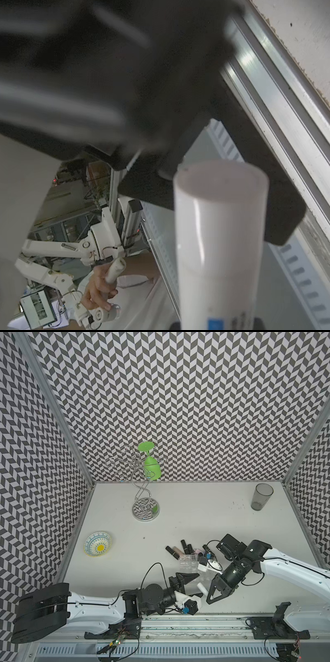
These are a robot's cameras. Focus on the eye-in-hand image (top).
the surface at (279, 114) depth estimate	8.6 inches
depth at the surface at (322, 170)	7.6 inches
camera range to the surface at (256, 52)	8.9 inches
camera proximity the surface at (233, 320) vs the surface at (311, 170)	the surface at (233, 320)
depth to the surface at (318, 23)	6.9 inches
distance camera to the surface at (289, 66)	7.9 inches
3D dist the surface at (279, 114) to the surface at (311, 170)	2.0 inches
